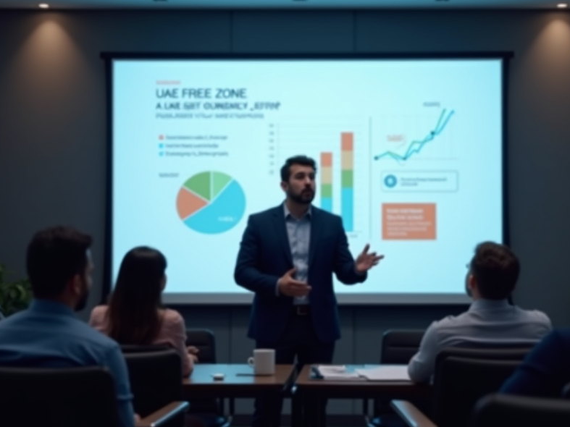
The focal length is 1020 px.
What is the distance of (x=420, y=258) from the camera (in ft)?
25.9

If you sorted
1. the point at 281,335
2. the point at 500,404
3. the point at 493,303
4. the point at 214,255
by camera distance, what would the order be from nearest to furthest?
the point at 500,404 → the point at 493,303 → the point at 281,335 → the point at 214,255

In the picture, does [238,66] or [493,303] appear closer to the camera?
[493,303]

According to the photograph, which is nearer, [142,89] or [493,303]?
[493,303]

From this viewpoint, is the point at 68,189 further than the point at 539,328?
Yes

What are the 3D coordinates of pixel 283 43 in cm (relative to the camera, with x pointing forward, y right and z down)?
(810, -1, -135)

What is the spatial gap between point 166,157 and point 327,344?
3.20 metres

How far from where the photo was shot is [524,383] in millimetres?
2322

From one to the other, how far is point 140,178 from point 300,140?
1.30 metres

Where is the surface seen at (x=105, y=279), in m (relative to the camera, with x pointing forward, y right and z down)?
(8.06, -1.41, 0.52)

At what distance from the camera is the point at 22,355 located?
2.80 meters

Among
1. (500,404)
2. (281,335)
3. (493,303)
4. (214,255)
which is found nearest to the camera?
(500,404)

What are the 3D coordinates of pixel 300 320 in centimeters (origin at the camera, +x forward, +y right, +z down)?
(525, 8, 55)

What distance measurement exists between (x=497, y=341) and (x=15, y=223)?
546 centimetres

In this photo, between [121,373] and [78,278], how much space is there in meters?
0.30

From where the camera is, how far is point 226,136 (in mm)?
8013

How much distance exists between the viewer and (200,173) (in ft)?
26.3

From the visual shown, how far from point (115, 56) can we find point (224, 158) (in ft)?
3.91

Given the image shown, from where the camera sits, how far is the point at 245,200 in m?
7.96

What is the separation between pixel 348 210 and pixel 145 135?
1702 millimetres

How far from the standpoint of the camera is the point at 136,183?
8048 mm

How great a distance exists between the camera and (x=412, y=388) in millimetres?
3765

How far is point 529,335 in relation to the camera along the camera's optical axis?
3.58 metres
